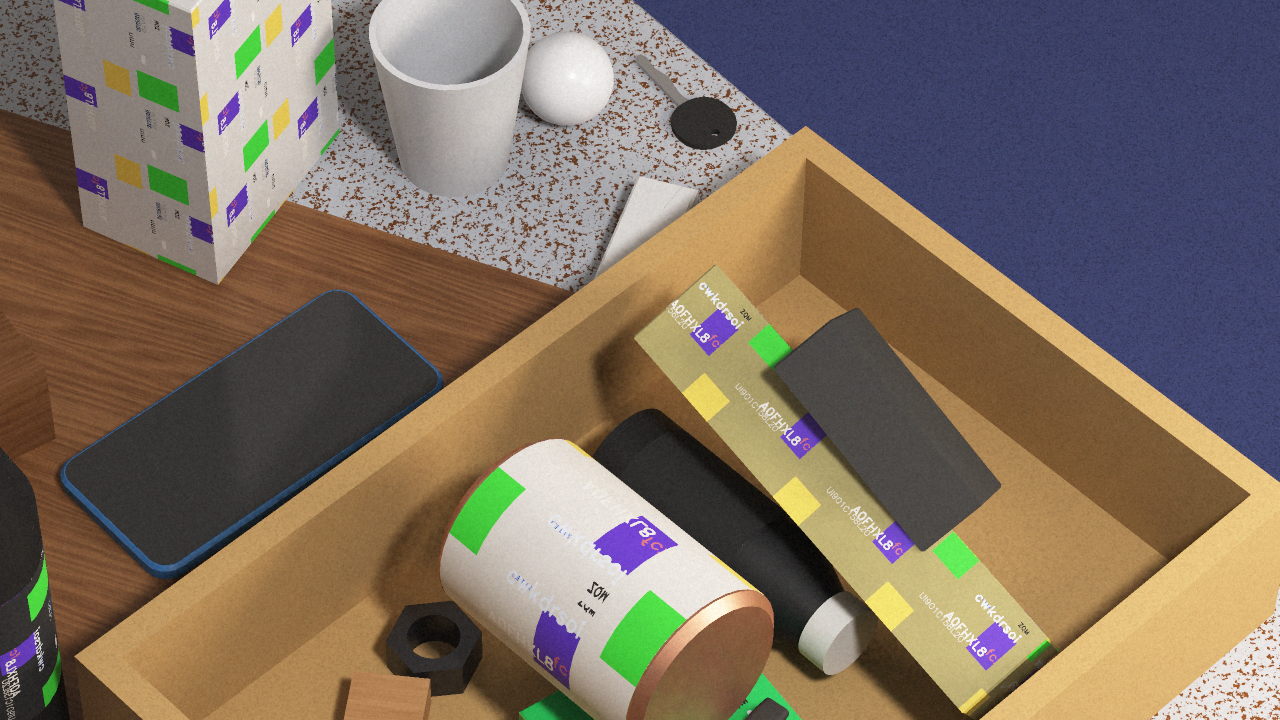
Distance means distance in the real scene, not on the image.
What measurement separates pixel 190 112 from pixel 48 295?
122 mm

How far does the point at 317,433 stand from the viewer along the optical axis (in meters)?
1.807

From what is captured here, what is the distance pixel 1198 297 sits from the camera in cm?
281.2

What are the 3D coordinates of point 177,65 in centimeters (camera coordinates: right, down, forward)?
(-18.1, -11.5, 177.0)

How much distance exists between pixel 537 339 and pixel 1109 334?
1.091m

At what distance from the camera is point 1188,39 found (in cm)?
295.2

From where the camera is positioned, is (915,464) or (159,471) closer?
(915,464)

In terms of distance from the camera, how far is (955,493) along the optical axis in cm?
167.9

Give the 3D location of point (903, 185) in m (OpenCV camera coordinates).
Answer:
(0.167, -0.110, 2.869)

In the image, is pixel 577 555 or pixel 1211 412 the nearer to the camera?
pixel 577 555

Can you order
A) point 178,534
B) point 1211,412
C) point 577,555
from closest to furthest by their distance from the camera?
point 577,555, point 178,534, point 1211,412

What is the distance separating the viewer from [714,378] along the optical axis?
1711 millimetres

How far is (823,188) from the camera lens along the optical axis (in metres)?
1.816

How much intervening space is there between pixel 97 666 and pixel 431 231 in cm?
30.8

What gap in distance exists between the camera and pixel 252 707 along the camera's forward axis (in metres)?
1.728

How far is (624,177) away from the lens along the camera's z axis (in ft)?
6.255

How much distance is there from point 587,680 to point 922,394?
0.630 feet
